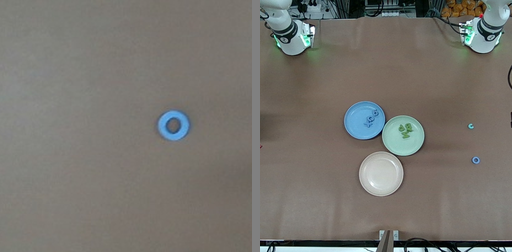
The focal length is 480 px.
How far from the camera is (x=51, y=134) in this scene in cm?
54.1

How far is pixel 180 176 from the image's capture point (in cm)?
53.6

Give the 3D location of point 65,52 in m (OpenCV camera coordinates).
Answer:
(-0.065, -0.082, 0.534)

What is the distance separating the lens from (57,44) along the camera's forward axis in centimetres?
53.4

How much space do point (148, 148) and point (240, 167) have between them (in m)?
0.107

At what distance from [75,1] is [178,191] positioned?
0.786 ft

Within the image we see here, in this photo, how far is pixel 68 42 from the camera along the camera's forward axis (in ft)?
1.750

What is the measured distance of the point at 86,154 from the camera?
1.774 ft

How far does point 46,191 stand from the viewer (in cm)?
54.6

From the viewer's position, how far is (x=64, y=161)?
21.36 inches

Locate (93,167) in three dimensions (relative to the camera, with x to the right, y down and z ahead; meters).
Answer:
(-0.034, 0.047, 0.541)

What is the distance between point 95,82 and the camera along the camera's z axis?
53.5 cm

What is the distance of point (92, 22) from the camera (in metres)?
0.530

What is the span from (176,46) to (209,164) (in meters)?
0.137

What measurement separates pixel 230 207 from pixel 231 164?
4.9 centimetres

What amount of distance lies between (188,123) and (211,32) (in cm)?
10.5

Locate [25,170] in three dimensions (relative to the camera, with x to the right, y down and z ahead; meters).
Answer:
(-0.111, 0.049, 0.546)
